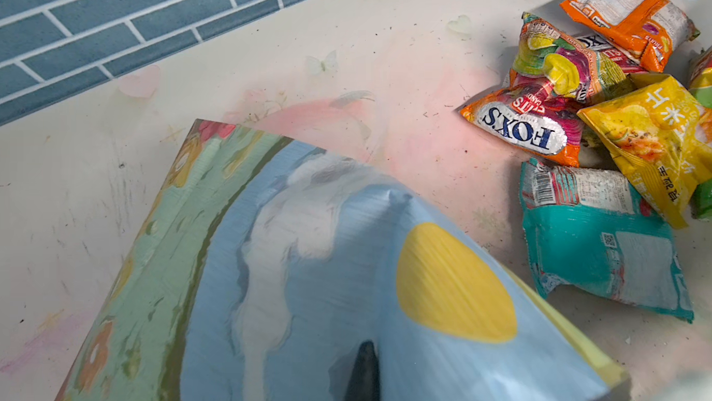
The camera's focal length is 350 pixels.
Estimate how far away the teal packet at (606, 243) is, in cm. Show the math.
Actual size ≈ 11.6 cm
Opposite edges: (598, 295), (619, 172)
Apparent size = √((619 - 598)² + (295 - 172)²) = 125 px
Distance = focal length × actual size / apparent size = 350 × 11.6 / 125 = 32.5 cm
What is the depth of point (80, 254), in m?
0.354
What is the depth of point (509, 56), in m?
0.454
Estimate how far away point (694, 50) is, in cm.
45.4
